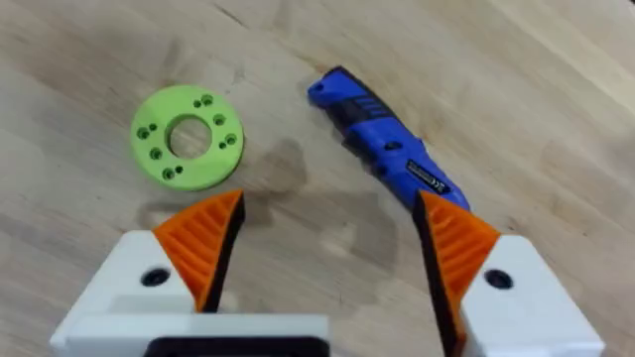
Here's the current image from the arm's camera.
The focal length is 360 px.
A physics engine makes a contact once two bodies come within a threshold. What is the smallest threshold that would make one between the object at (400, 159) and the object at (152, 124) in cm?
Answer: Roughly 6.5 centimetres
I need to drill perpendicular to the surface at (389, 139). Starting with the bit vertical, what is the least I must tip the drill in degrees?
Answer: Roughly 9 degrees
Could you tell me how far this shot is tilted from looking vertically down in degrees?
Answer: Roughly 14 degrees
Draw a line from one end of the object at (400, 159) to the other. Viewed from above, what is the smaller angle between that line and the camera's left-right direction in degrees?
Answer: Roughly 46 degrees
